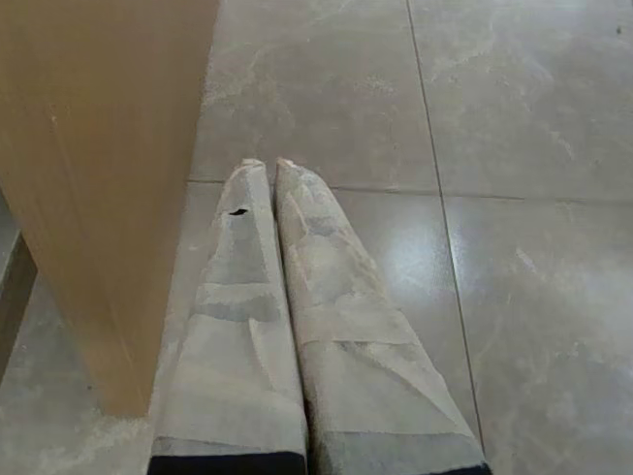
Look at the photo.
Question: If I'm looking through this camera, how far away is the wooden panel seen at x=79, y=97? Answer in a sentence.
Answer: From where the picture was taken, the wooden panel seen at x=79, y=97 is about 40.8cm away.

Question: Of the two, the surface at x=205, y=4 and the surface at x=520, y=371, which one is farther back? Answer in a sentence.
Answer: In terms of distance to the camera, between the surface at x=205, y=4 and the surface at x=520, y=371 the larger belongs to the surface at x=205, y=4.

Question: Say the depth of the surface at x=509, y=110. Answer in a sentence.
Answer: The camera is separated from the surface at x=509, y=110 by 116.7cm.

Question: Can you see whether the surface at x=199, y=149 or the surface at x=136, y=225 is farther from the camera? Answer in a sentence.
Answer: Ranking the surface at x=199, y=149 and the surface at x=136, y=225 by depth, the farther comes out as the surface at x=199, y=149.

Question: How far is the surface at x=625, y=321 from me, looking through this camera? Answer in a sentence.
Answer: In camera coordinates, the surface at x=625, y=321 has a depth of 92.0cm.

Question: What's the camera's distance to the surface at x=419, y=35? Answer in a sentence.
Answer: The range from the camera to the surface at x=419, y=35 is 128.9cm.

